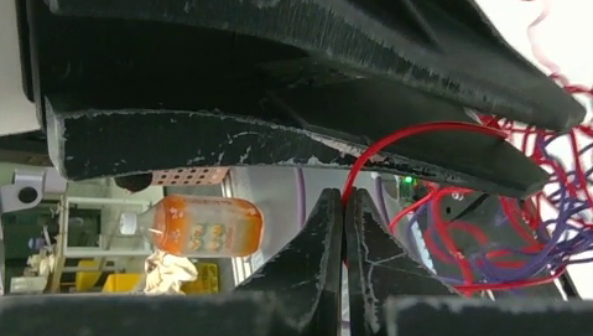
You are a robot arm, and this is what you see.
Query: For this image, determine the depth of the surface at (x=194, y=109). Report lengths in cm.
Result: ~13.0cm.
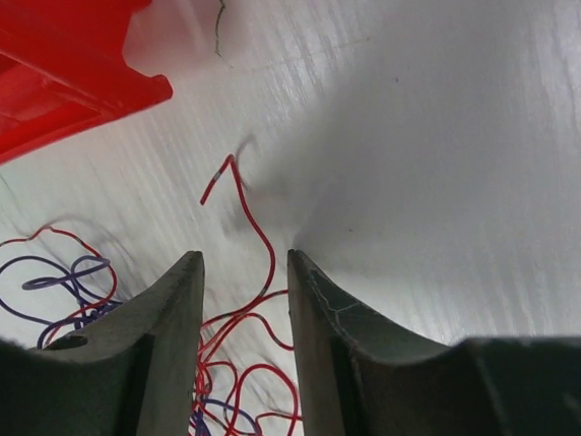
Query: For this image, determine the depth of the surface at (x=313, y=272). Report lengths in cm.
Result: ~11.9cm.
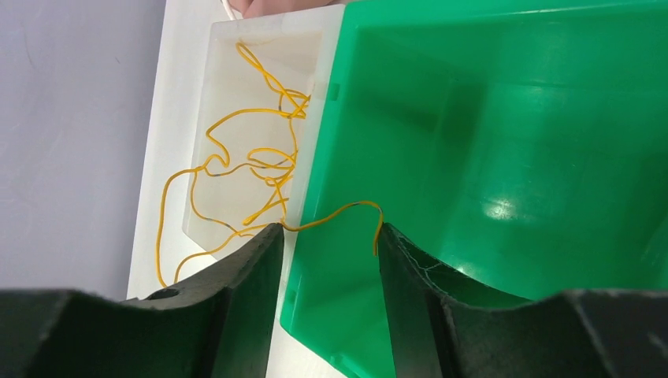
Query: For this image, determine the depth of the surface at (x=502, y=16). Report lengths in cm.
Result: ~9.5cm.
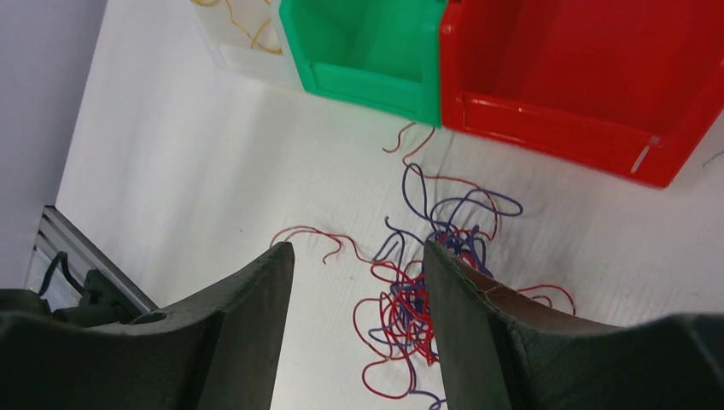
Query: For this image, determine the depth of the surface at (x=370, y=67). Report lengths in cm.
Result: ~29.5cm.
